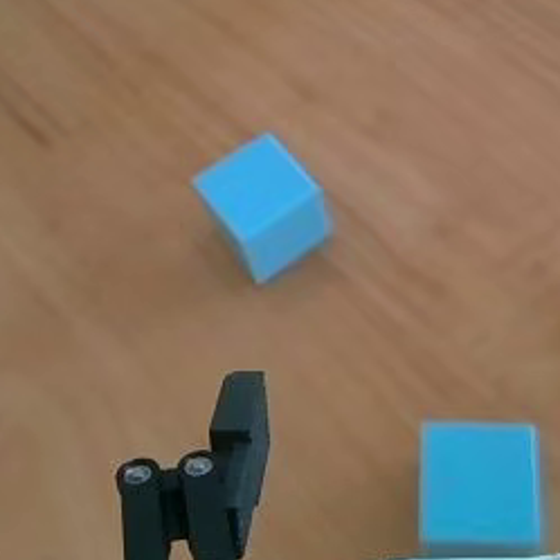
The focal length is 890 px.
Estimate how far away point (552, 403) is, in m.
0.266
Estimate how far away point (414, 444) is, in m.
0.262
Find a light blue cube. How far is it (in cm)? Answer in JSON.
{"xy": [268, 208], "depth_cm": 27.6}
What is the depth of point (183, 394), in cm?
27.7
